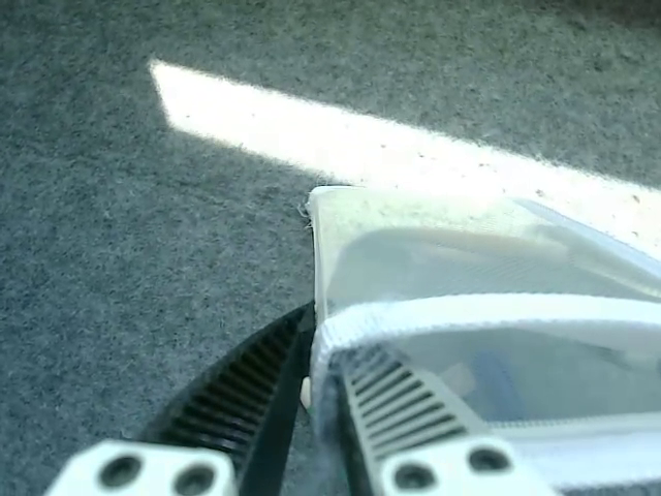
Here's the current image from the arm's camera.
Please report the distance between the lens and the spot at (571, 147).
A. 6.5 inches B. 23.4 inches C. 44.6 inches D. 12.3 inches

D.

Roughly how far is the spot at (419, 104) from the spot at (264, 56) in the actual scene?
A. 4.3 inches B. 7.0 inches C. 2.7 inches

A.

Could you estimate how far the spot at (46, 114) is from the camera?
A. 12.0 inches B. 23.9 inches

A.

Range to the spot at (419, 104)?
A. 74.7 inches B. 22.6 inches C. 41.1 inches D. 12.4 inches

D.

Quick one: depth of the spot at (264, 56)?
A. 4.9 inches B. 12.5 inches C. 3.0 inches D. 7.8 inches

B.

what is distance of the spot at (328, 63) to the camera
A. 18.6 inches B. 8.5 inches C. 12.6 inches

C.

